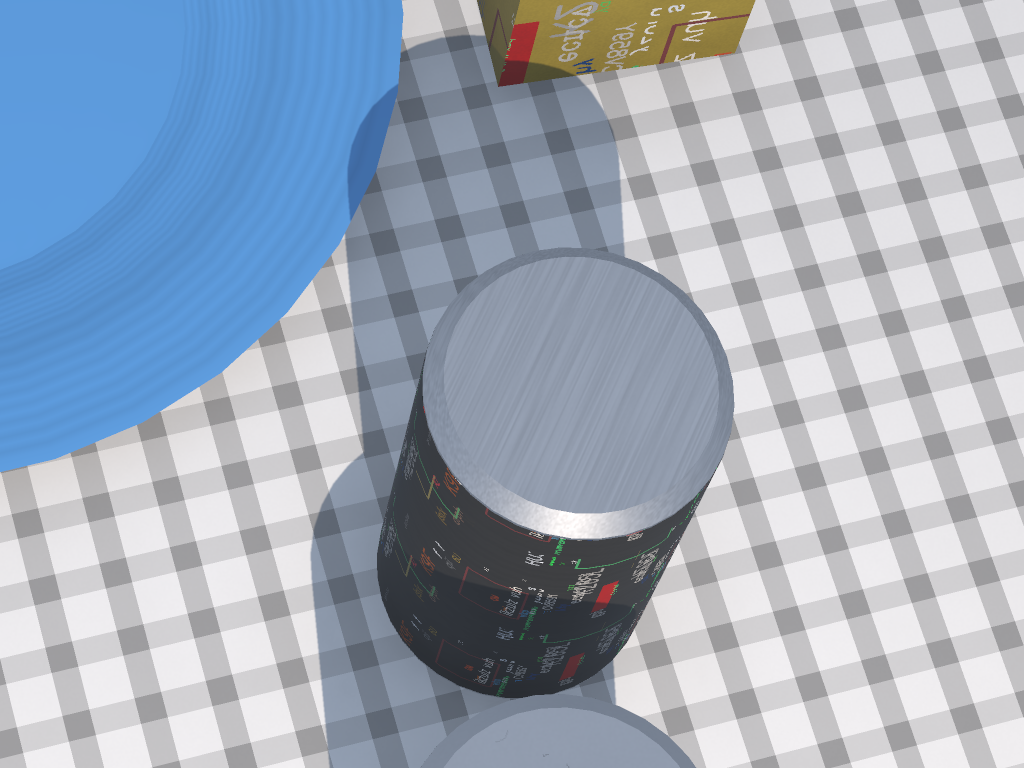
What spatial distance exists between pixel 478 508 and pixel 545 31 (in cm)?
18.4

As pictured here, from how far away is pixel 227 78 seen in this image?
2.630ft

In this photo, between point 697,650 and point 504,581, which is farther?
point 697,650

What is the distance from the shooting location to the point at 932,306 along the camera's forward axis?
810 mm

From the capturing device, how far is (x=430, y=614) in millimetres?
722

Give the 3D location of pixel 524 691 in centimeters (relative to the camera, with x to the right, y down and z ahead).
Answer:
(0.3, 7.3, 74.6)

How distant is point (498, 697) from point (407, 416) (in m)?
0.08

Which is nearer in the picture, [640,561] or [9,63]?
[640,561]

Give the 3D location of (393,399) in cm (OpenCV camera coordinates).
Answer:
(-2.9, 0.4, 78.2)

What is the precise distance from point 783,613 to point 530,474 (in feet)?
0.48

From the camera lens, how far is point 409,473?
0.69 meters

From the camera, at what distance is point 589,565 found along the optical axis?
0.66 metres

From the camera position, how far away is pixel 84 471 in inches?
30.11

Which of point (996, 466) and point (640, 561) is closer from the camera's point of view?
point (640, 561)

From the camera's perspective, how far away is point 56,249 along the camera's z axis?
2.563 ft

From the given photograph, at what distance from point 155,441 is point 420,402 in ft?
0.43

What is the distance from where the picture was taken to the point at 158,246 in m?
0.78
